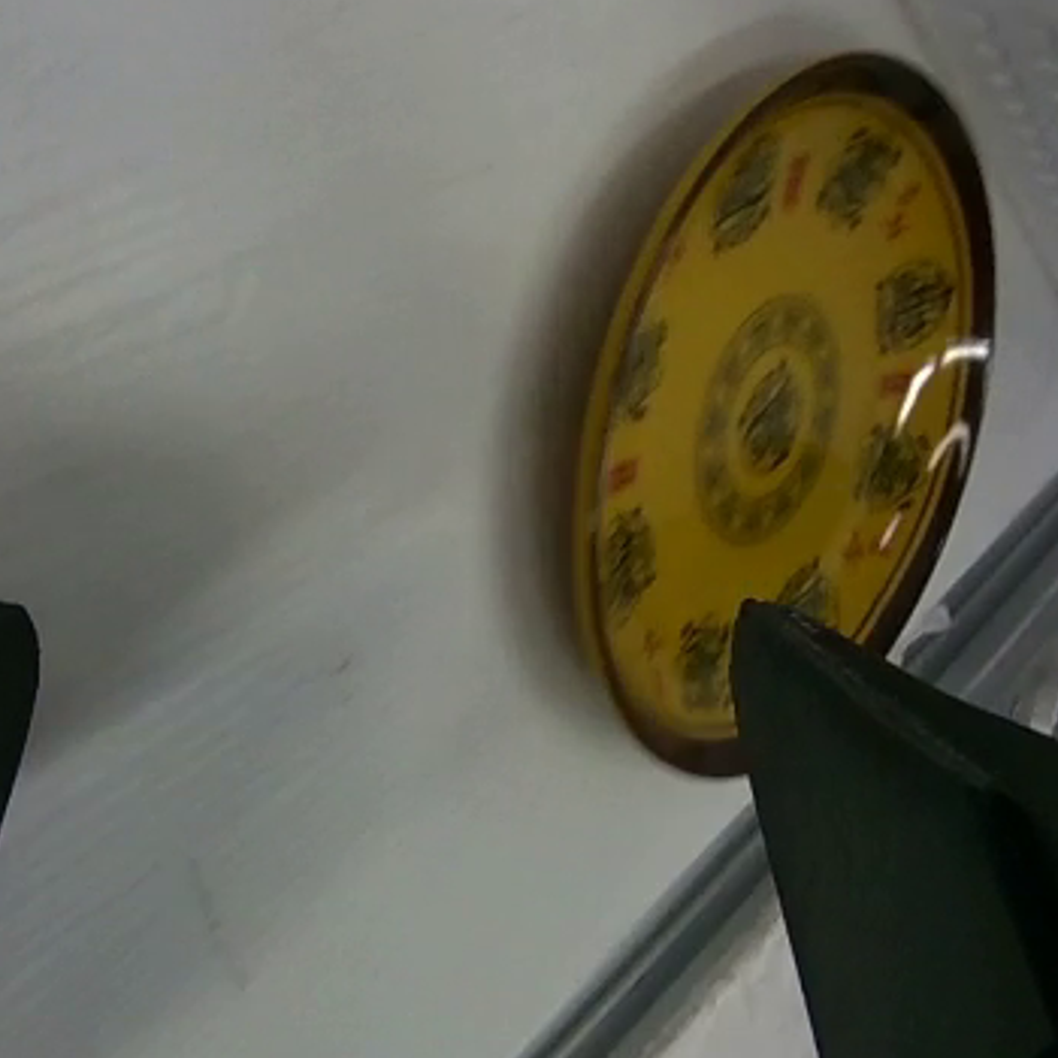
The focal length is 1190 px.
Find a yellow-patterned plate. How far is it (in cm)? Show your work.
Pixel: (787, 400)
Endpoints: (689, 769), (878, 59)
Size in the image = sqrt((878 - 689)^2 + (769 - 59)^2) = 735 px
Actual size: about 15.0 cm
Depth = focal length * actual size / size in the image = 1190 * 15.0 / 735 = 24.3 cm
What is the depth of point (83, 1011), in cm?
17.3
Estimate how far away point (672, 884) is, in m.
0.287
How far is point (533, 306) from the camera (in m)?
0.202
